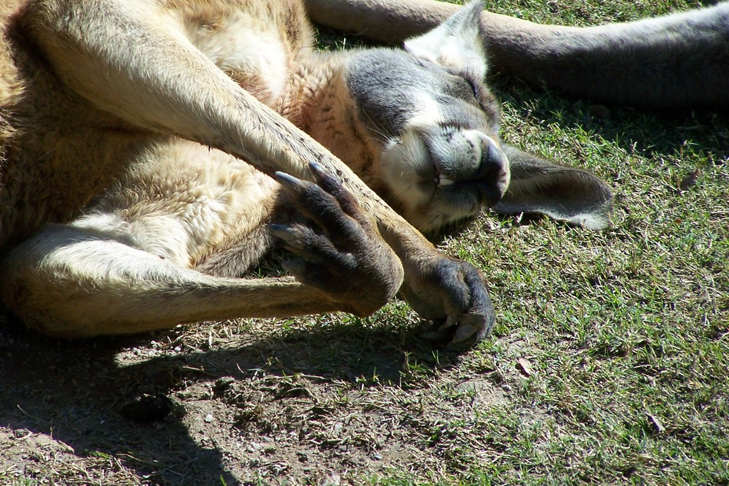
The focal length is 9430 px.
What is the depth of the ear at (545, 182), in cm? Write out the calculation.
Edges: (496, 204), (610, 224)
Actual size: about 8.7 cm
Size in the image = sqrt((610 - 496)^2 + (224 - 204)^2) = 116 px
Distance from the camera = focal length * actual size / size in the image = 9430 * 8.7 / 116 = 707.2 cm
